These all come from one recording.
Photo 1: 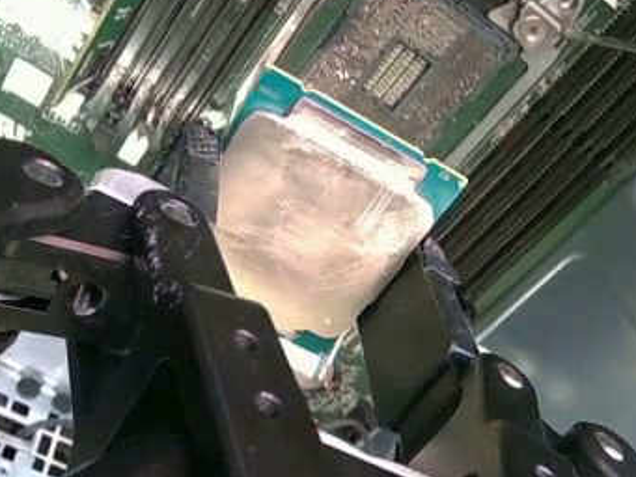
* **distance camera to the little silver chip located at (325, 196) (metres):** 0.14
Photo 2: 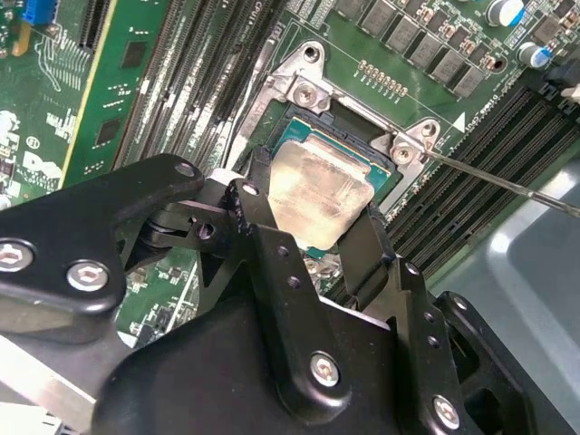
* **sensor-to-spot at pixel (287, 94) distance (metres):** 0.14
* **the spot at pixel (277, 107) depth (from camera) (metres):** 0.14
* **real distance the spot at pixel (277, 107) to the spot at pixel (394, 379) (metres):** 0.10
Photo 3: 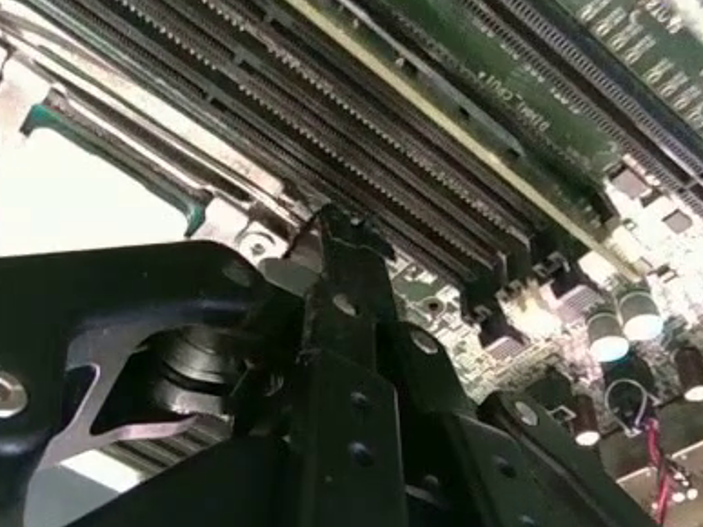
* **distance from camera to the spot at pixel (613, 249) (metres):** 0.14
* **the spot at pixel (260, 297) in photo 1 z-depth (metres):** 0.15
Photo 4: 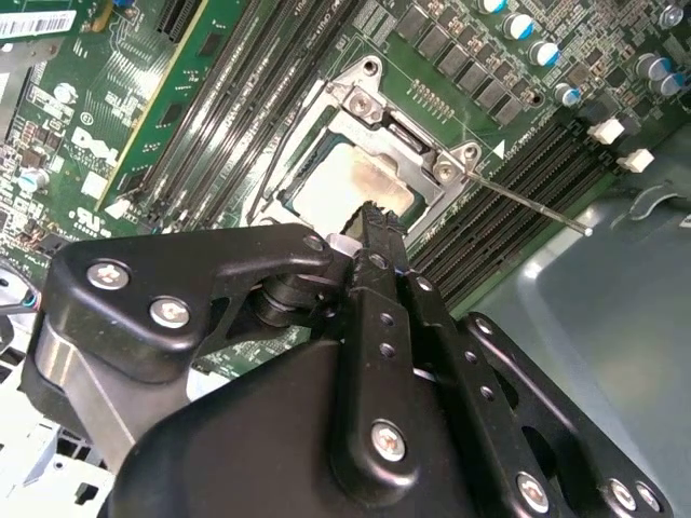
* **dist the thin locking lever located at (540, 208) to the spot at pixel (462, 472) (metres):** 0.15
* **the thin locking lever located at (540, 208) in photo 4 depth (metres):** 0.19
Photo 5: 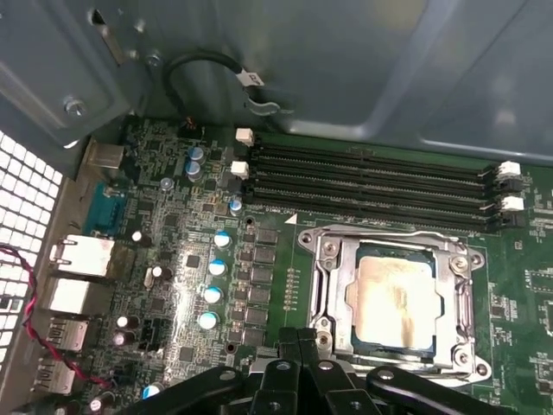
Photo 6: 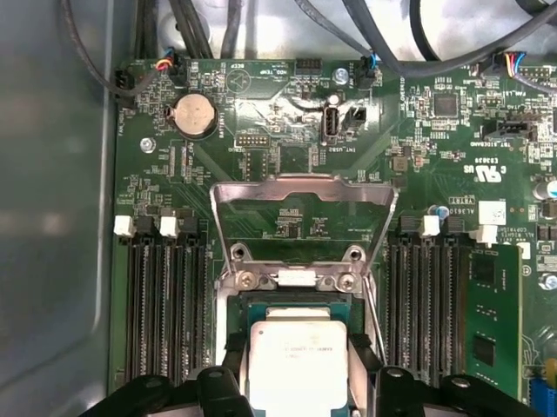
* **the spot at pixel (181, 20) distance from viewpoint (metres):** 0.18
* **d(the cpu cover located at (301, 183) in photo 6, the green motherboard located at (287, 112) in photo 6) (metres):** 0.04
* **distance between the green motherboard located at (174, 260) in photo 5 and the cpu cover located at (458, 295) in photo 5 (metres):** 0.15
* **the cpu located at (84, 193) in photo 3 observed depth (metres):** 0.15
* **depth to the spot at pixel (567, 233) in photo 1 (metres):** 0.27
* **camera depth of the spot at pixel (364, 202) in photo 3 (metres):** 0.16
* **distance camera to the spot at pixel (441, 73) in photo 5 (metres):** 0.15
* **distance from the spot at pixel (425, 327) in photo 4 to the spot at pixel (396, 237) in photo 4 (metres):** 0.05
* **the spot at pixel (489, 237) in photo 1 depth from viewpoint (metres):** 0.27
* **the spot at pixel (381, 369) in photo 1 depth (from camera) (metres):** 0.14
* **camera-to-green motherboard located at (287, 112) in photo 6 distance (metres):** 0.17
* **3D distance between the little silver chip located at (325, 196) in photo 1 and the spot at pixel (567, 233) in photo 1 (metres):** 0.16
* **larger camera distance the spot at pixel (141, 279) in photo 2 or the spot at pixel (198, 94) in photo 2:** spot at pixel (141, 279) in photo 2
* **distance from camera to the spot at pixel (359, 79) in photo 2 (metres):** 0.13
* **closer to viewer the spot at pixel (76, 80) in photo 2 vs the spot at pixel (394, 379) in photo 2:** spot at pixel (394, 379) in photo 2
